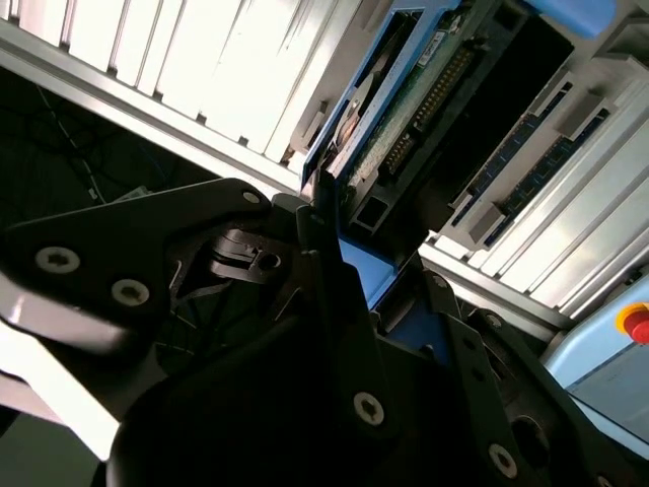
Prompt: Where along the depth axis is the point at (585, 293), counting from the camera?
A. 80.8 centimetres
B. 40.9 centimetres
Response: B. 40.9 centimetres

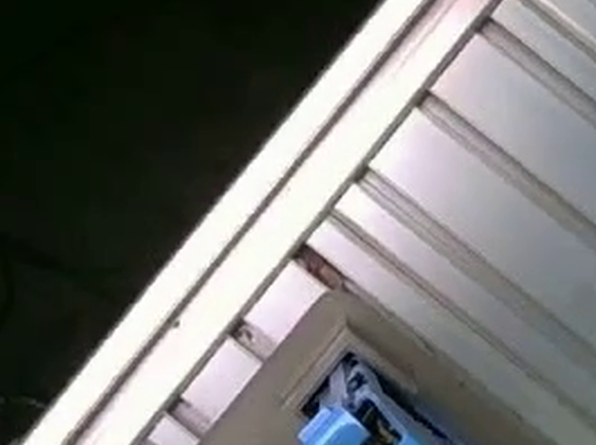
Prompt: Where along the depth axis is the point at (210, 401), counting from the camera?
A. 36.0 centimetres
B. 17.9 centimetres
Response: A. 36.0 centimetres

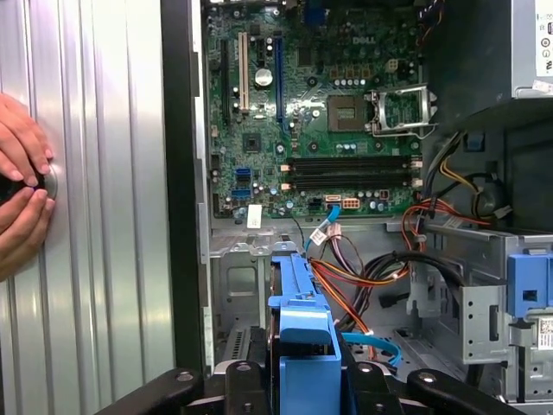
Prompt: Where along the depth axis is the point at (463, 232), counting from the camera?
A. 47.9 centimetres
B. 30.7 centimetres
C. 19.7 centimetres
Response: B. 30.7 centimetres

